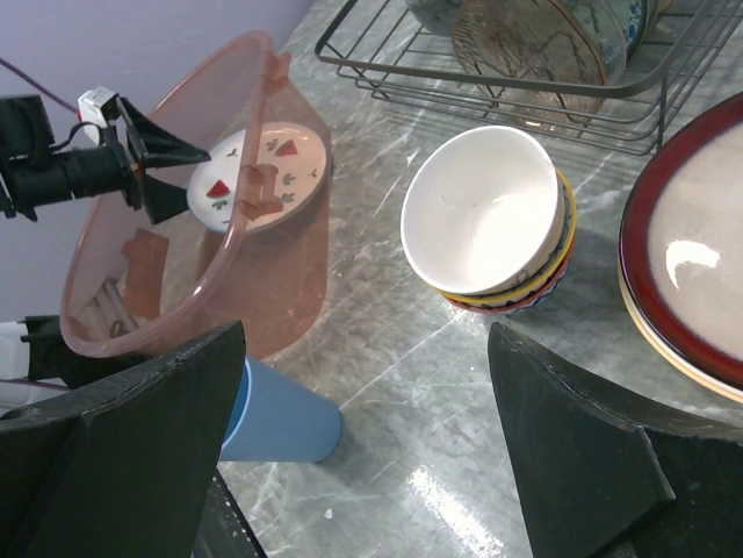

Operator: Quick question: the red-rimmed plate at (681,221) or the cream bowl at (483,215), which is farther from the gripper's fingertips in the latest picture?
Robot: The red-rimmed plate
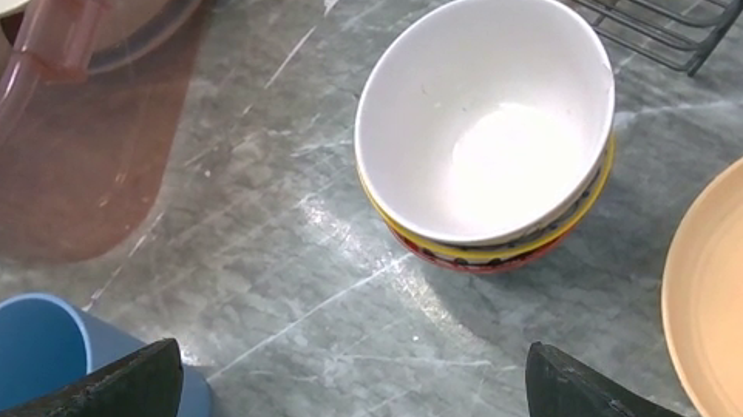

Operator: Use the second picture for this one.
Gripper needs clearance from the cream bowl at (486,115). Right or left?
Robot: Left
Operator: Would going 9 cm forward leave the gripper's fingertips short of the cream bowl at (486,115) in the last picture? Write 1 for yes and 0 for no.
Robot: 1
